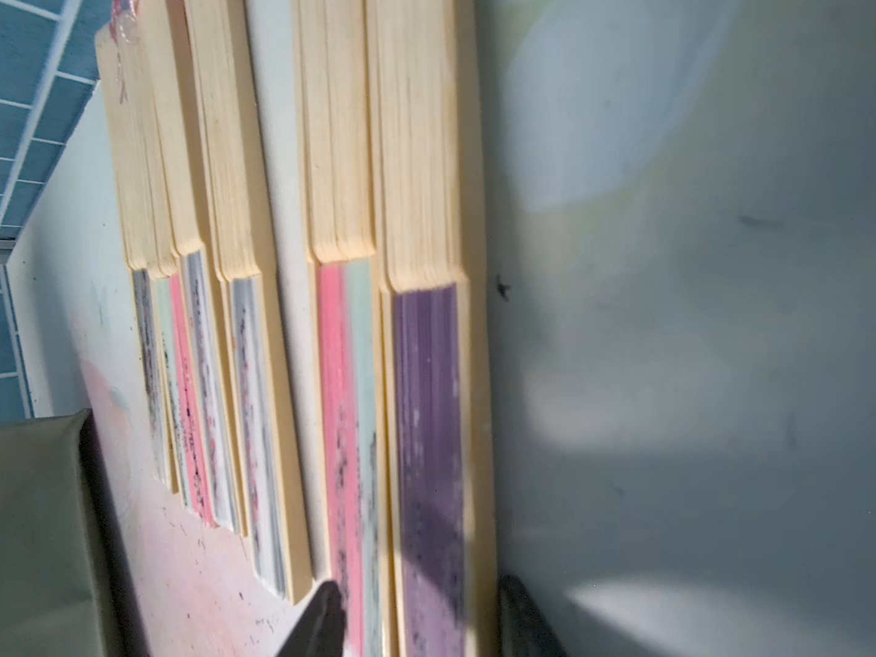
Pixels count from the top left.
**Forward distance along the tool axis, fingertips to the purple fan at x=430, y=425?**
0.012 m

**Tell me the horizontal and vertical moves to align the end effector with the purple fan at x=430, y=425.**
right: 0.004 m and up: 0.035 m

